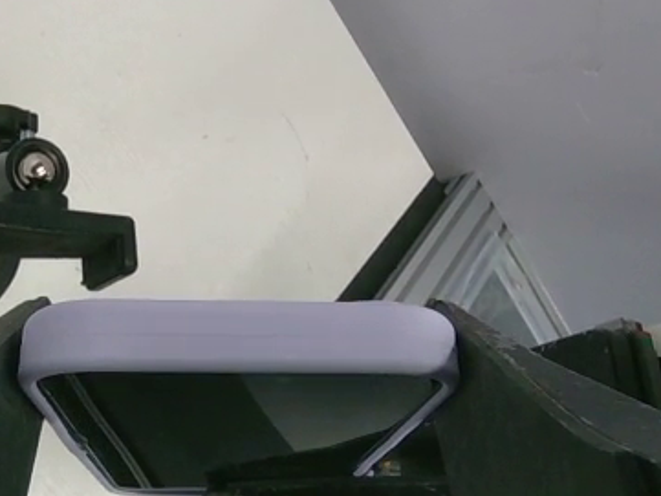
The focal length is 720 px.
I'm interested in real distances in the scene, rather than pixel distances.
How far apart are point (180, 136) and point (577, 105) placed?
1.253 ft

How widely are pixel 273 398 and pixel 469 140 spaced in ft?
2.233

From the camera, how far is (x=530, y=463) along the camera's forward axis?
9.9cm

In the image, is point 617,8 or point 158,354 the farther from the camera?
point 617,8

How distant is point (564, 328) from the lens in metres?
0.867

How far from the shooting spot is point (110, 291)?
1.571ft

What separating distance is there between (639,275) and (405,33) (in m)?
0.347

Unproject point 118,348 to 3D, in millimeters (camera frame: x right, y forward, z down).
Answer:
(-34, 112, 16)

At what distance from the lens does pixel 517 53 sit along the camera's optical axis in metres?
0.696

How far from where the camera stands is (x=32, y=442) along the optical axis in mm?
129

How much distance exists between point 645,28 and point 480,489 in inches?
23.67

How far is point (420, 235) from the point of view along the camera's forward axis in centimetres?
73.4

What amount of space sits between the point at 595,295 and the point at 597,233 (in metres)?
0.085

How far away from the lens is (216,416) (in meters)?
0.143

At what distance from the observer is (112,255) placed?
11.06 inches

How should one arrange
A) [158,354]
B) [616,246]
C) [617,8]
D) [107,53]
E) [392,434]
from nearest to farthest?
1. [158,354]
2. [392,434]
3. [107,53]
4. [617,8]
5. [616,246]

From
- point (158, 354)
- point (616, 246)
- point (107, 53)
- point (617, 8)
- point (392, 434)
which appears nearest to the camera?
point (158, 354)

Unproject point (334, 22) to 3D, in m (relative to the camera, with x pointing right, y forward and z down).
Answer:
(0.003, 0.688, -0.216)

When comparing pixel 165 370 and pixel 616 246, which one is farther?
pixel 616 246

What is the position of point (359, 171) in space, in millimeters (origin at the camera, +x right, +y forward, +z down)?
(26, 680, -72)

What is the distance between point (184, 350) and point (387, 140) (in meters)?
0.620

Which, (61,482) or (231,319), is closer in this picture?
(231,319)

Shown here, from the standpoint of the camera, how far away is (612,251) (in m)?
0.777
